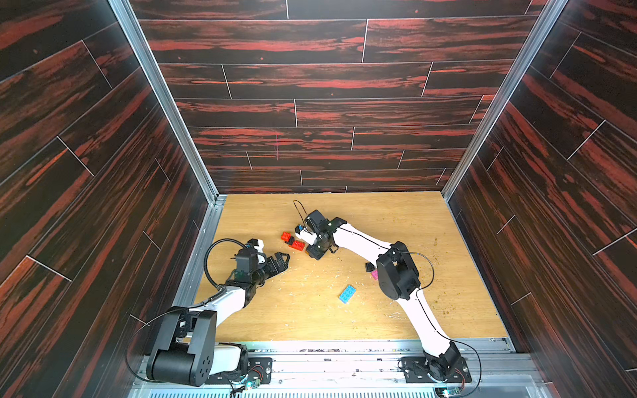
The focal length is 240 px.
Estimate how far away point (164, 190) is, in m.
0.88
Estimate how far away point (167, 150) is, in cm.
90.3
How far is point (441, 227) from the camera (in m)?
1.12
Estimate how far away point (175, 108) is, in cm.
89.7
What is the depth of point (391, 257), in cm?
64.7
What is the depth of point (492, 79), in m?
0.82
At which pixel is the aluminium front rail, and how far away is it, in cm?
(369, 368), 76.7 cm
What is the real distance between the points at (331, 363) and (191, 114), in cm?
100.9
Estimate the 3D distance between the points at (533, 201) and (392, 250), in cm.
50.0
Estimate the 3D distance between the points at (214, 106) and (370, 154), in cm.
64.0
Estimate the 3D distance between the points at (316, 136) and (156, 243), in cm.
70.3
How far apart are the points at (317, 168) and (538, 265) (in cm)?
85.5
